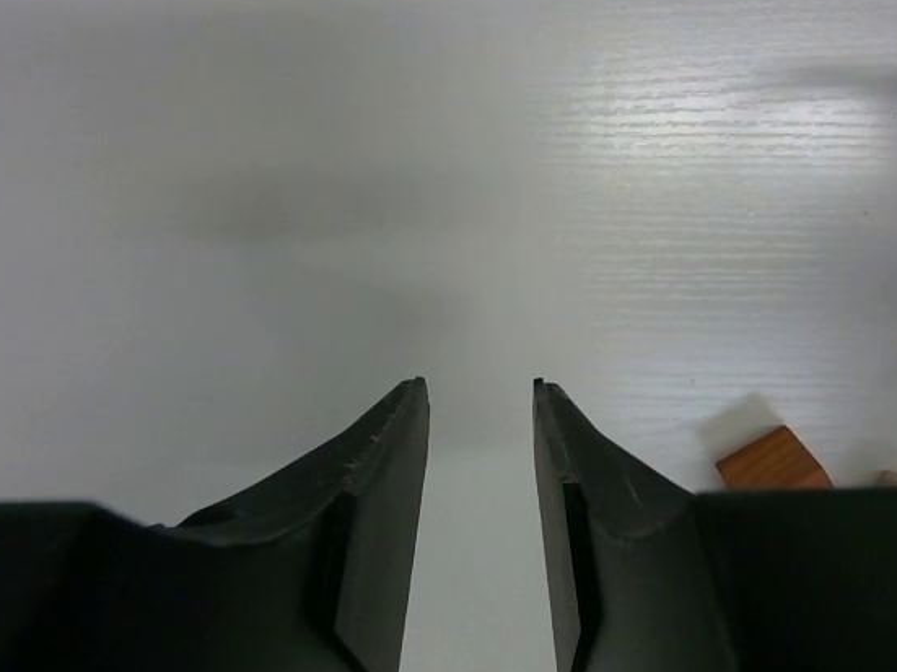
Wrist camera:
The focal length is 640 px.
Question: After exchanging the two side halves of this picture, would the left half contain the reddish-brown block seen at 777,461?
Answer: Yes.

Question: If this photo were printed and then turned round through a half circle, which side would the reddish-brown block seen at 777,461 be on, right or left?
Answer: Left.

